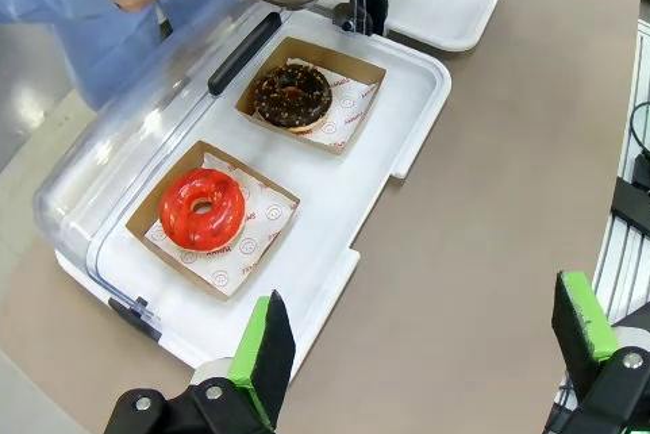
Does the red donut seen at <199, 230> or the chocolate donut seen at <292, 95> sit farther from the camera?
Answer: the chocolate donut
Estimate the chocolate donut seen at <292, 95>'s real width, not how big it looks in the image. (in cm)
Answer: 9.1 cm
